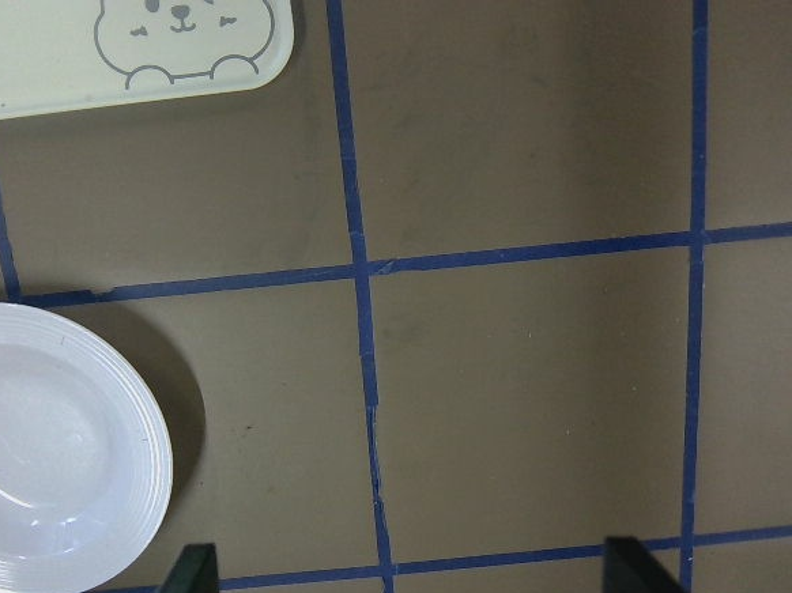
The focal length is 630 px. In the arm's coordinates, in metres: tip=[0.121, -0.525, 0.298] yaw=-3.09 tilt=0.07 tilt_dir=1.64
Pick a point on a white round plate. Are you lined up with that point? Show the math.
White round plate: pixel (46, 452)
Where the gripper would land: (376, 338)
Offset right in the picture ≈ -0.247 m
Offset up in the picture ≈ -0.080 m
Picture right, in the arm's axes = (cos(yaw), sin(yaw)) = (cos(-3.09), sin(-3.09)) = (-0.999, -0.052)
Picture up, in the arm's axes = (-sin(yaw), cos(yaw)) = (0.052, -0.999)
Move = offset right × picture right + offset up × picture up = -0.247 × (-0.999, -0.052) + (-0.080) × (0.052, -0.999) = (0.243, 0.093) m
New position = tip + move = (0.121, -0.525) + (0.243, 0.093) = (0.364, -0.432) m
Distance to move = √(0.243² + 0.093²) = 0.260 m
Lined up (within 0.02 m)? 0.260 ≥ 0.02, so no
